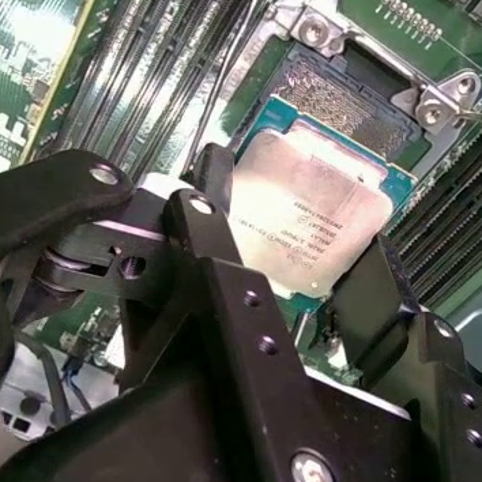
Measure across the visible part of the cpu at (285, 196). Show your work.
Actual size: about 4.4 cm
Endpoints: (234, 165), (365, 246)
Size in pixels = sqrt((365 - 234)^2 + (246 - 165)^2) = 154 px
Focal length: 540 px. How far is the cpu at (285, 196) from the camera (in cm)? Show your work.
Distance = focal length * actual size / size in pixels = 540 * 4.4 / 154 = 15.4 cm
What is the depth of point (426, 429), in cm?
9.0
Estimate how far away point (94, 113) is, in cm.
18.0
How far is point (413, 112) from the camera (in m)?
0.18
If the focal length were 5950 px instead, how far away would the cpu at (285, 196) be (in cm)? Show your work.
Distance = focal length * actual size / size in pixels = 5950 * 4.4 / 154 = 170.0 cm
